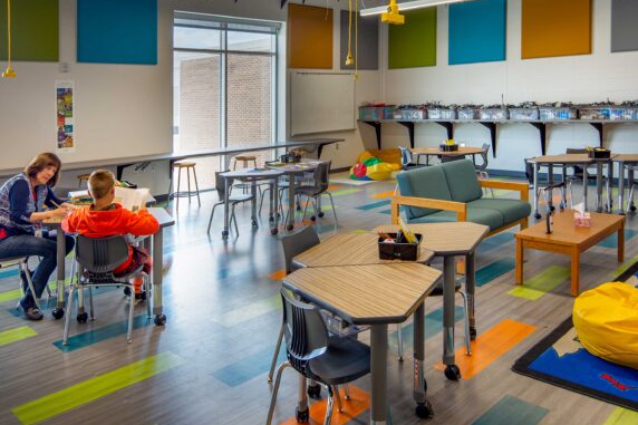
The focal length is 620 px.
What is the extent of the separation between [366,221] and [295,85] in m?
4.69

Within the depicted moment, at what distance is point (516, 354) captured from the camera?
397 cm

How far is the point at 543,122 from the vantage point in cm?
1111

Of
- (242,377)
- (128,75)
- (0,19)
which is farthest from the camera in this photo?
(128,75)

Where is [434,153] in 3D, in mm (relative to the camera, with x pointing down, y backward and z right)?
(-915, -9418, 1766)

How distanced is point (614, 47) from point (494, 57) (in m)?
2.25

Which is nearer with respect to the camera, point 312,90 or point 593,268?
point 593,268

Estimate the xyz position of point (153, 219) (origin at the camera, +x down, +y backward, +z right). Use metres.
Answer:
(0.04, -4.46, -1.19)

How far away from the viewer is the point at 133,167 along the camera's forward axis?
9.56 m

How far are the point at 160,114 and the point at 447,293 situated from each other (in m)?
7.15

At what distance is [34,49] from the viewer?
8.04 metres

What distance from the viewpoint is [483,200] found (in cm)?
681

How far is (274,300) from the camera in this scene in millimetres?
5095

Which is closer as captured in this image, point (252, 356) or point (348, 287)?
point (348, 287)

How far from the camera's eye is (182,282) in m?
5.62

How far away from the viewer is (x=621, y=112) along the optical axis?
32.6 ft

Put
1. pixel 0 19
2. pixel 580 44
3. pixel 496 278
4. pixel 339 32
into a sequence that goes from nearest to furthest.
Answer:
pixel 496 278 → pixel 0 19 → pixel 580 44 → pixel 339 32

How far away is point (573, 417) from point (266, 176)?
4.69 meters

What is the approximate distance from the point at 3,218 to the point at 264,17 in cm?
763

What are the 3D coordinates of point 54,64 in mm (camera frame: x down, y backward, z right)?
(-2019, -8305, -3589)

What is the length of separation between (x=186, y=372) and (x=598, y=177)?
6261 mm

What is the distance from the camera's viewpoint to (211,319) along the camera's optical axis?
4691 millimetres
